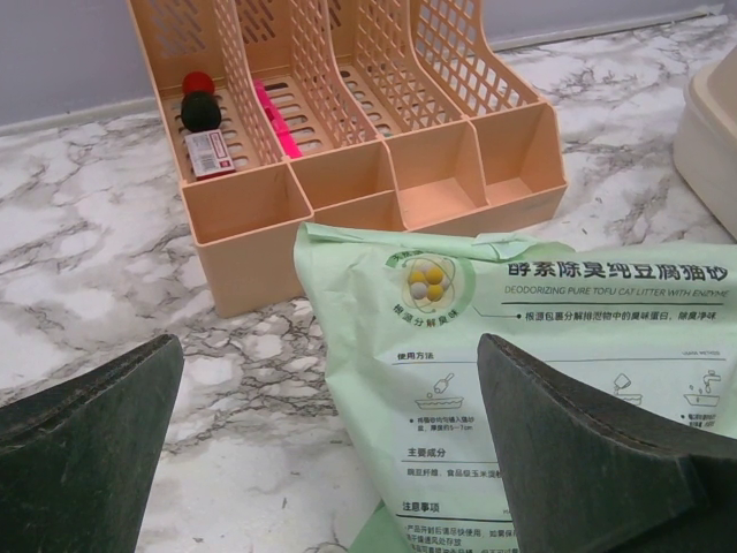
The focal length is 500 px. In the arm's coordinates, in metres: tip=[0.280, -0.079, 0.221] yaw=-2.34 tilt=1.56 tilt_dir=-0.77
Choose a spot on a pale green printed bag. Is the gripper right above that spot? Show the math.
Pale green printed bag: at (678, 323)
Going straight down, the gripper lands at: (332, 525)
Offset right in the picture ≈ 0.185 m
Offset up in the picture ≈ 0.071 m
Picture right, in the arm's axes = (cos(yaw), sin(yaw)) = (cos(-2.34), sin(-2.34)) = (-0.696, -0.718)
Picture up, in the arm's axes = (-sin(yaw), cos(yaw)) = (0.718, -0.696)
Move = offset right · picture right + offset up · picture up = 0.185 · (-0.696, -0.718) + 0.071 · (0.718, -0.696) = (-0.078, -0.182) m
New position = tip + move = (0.280, -0.079) + (-0.078, -0.182) = (0.202, -0.261) m
Distance to move = √((-0.078)² + (-0.182)²) = 0.198 m
Lined up (within 0.02 m)? 0.198 ≥ 0.02, so no
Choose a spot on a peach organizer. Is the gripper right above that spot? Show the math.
Peach organizer: at (464, 123)
Going straight down, the gripper lands at: (332, 525)
Offset right in the picture ≈ 0.107 m
Offset up in the picture ≈ 0.292 m
Picture right, in the arm's axes = (cos(yaw), sin(yaw)) = (cos(-2.34), sin(-2.34)) = (-0.696, -0.718)
Picture up, in the arm's axes = (-sin(yaw), cos(yaw)) = (0.718, -0.696)
Move = offset right · picture right + offset up · picture up = 0.107 · (-0.696, -0.718) + 0.292 · (0.718, -0.696) = (0.135, -0.280) m
New position = tip + move = (0.280, -0.079) + (0.135, -0.280) = (0.415, -0.359) m
Distance to move = √(0.135² + (-0.280)²) = 0.311 m
Lined up (within 0.02 m)? 0.311 ≥ 0.02, so no
